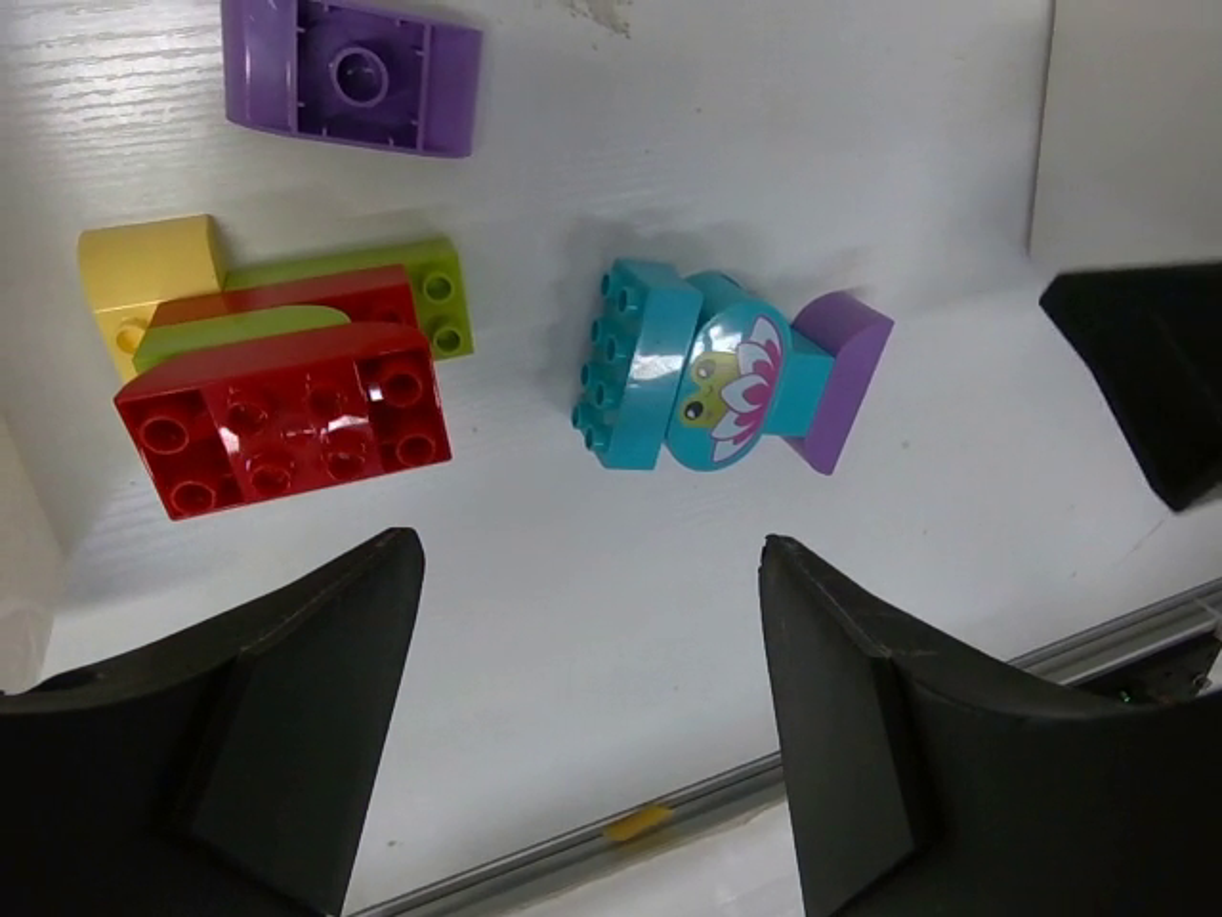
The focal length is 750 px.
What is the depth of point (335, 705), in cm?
10.7
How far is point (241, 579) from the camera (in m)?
0.264
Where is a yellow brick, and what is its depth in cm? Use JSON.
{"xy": [142, 266], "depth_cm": 19.2}
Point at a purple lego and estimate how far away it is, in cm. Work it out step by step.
Location: (329, 71)
Edges: (226, 58), (476, 90)
Span in pixels = √((476 - 226)² + (90 - 58)²) = 252 px
Physical span ≈ 6.0 cm
Depth = focal length × physical span / span in pixels = 750 × 6.0 / 252 = 17.9 cm
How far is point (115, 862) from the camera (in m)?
0.065
